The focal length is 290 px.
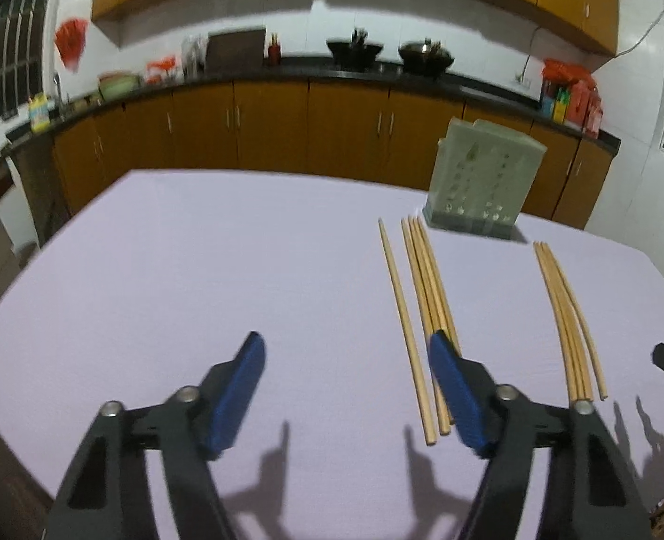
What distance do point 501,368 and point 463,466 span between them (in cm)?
9.4

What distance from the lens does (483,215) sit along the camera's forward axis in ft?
1.15

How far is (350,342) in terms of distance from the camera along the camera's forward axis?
0.22m

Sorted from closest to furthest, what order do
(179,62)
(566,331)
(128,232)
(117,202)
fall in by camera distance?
1. (566,331)
2. (128,232)
3. (117,202)
4. (179,62)

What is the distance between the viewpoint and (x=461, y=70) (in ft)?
4.72

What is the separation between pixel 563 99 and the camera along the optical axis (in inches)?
48.44

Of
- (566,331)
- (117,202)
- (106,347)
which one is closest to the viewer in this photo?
(106,347)

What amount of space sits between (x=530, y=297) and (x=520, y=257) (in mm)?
81

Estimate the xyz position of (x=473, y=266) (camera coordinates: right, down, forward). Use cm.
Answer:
(16.3, -0.3, 30.6)

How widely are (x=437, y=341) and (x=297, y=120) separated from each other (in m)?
1.42

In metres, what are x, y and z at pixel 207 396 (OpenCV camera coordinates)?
(-0.039, 0.039, 0.077)

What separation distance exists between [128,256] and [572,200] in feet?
7.03

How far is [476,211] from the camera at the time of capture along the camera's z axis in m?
0.34

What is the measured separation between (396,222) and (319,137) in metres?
1.15

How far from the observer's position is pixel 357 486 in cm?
13.8

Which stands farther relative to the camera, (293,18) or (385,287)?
(293,18)

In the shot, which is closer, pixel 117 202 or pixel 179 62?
pixel 117 202

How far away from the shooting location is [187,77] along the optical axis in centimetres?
133.3

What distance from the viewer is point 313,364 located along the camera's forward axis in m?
0.21

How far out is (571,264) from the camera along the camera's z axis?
0.33 meters

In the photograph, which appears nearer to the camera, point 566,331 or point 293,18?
point 566,331

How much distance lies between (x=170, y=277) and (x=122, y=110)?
5.780ft

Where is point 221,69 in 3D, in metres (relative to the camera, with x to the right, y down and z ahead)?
(-0.762, -1.325, 1.487)
